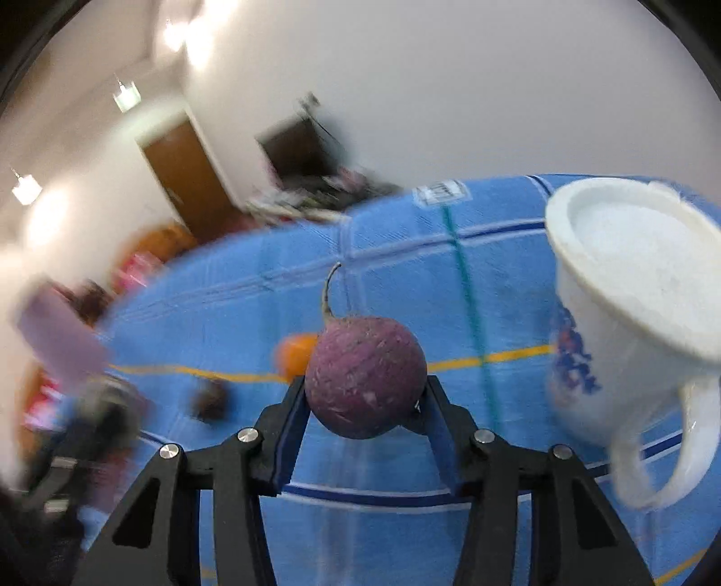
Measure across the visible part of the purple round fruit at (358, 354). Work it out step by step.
True span: about 4.3 cm
Edge pixels: (309, 405), (392, 319)
Span in the image = sqrt((392 - 309)^2 + (405 - 319)^2) = 120 px
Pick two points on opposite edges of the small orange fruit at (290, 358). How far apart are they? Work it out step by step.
True span: about 3.0 cm
Edge pixels: (283, 378), (300, 333)
Span in the image = sqrt((300 - 283)^2 + (378 - 333)^2) = 48 px
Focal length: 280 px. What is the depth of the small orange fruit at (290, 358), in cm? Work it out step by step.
Distance = focal length * true span / span in the image = 280 * 3.0 / 48 = 17.5 cm
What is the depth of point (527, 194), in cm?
15.4
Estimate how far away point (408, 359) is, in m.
0.10
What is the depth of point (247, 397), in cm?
18.0
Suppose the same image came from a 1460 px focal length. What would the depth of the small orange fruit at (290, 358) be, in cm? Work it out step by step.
Distance = focal length * true span / span in the image = 1460 * 3.0 / 48 = 91.2 cm
